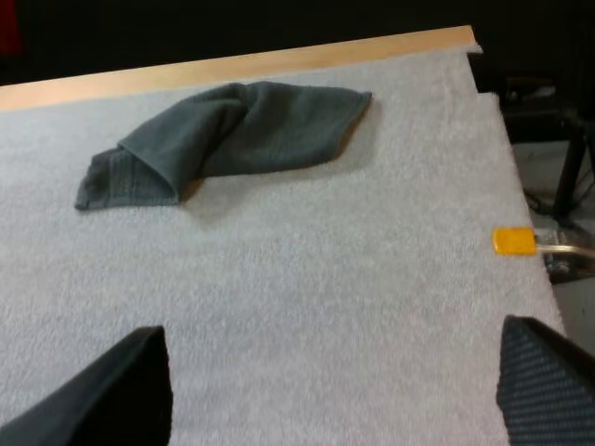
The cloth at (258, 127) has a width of 10 cm.
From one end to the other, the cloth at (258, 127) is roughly 32 cm.
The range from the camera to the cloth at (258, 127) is 61 cm.
